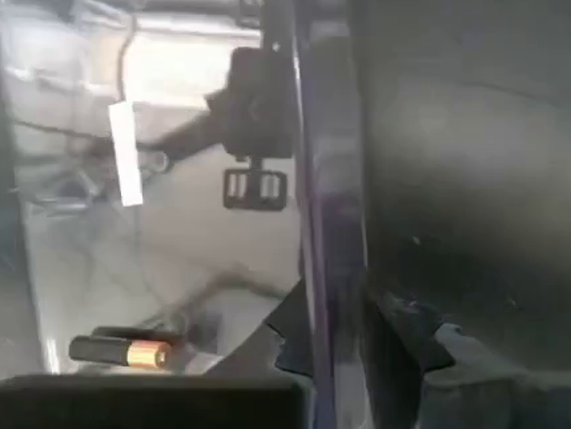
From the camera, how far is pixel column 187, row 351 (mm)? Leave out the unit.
178
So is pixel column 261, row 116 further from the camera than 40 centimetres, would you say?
No
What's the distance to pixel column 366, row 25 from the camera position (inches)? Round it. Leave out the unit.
6
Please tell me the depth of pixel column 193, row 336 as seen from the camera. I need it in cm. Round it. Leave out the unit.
18
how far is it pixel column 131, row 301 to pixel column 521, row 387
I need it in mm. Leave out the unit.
175
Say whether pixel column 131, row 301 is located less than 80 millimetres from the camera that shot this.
No
